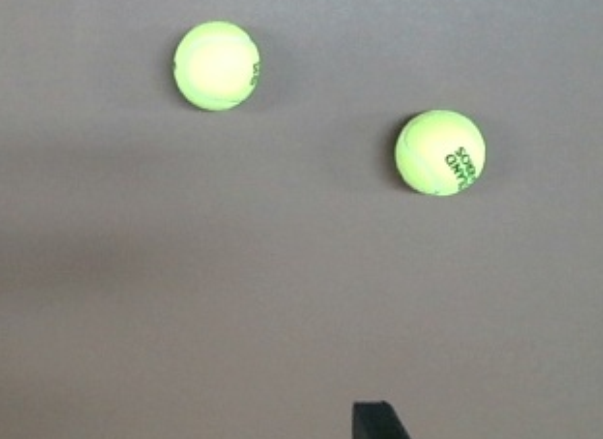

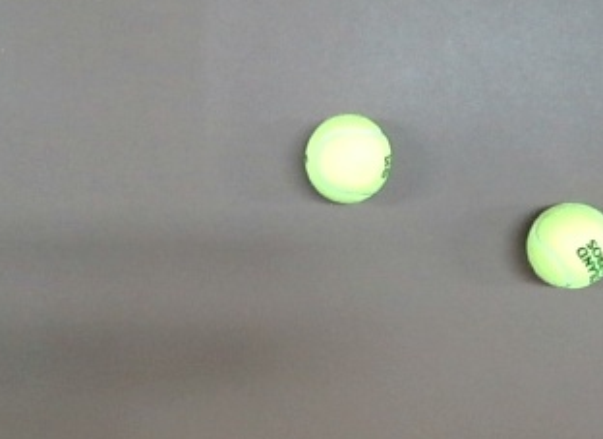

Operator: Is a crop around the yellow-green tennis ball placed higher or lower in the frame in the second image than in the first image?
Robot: lower
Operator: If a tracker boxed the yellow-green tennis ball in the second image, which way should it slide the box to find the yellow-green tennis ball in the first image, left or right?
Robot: left
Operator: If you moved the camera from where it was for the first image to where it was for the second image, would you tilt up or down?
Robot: up
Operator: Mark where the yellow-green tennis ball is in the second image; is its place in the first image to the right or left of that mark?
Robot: left
